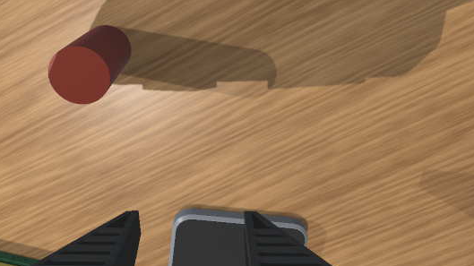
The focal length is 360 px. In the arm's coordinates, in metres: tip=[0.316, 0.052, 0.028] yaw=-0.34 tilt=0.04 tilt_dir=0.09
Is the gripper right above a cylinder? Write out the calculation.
Cylinder: pixel (90, 64)
Spot straight below the gripper: (197, 121)
Error right in the image ≈ -0.037 m
Error up in the image ≈ 0.043 m
Image right, in the arm's axes = (cos(yaw), sin(yaw)) = (cos(-0.34), sin(-0.34)) = (0.943, -0.333)
Image up, in the arm's axes = (-sin(yaw), cos(yaw)) = (0.333, 0.943)
Move = error right × image right + error up × image up = -0.037 × (0.943, -0.333) + 0.043 × (0.333, 0.943) = (-0.021, 0.053) m
Target = tip + move = (0.316, 0.052) + (-0.021, 0.053) = (0.295, 0.105) m
Length of the move = √((-0.021)² + 0.053²) = 0.057 m
Lined up (within 0.02 m)? 0.057 ≥ 0.02, so no
